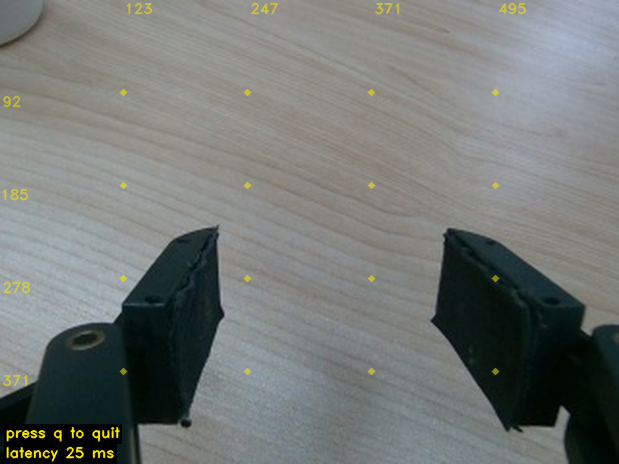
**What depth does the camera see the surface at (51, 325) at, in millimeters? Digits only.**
129

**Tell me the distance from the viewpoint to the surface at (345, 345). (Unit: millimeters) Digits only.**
142

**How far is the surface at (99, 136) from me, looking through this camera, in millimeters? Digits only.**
173

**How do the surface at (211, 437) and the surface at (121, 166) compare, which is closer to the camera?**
surface at (211, 437)

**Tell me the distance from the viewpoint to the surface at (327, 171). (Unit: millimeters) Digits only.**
183

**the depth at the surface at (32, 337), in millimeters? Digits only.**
126

